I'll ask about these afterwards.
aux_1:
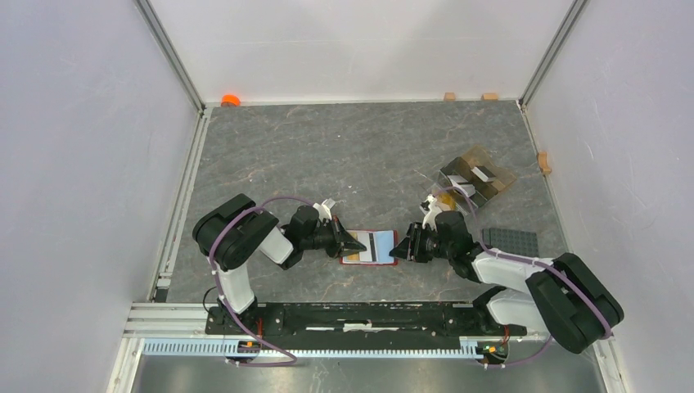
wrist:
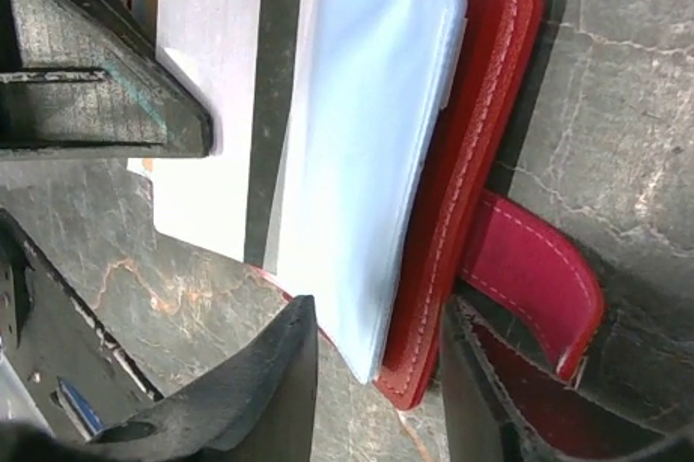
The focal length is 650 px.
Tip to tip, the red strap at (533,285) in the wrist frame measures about 3 cm.
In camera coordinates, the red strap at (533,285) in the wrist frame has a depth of 13 cm.
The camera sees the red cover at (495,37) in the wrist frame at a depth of 12 cm.
